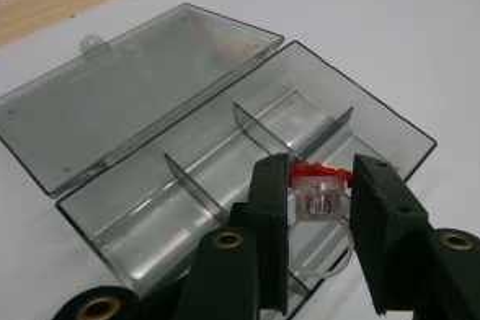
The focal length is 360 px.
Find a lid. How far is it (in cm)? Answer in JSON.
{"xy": [80, 116], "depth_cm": 23.0}
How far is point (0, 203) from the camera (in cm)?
21.6
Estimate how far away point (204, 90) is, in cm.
22.6
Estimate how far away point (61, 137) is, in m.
0.217
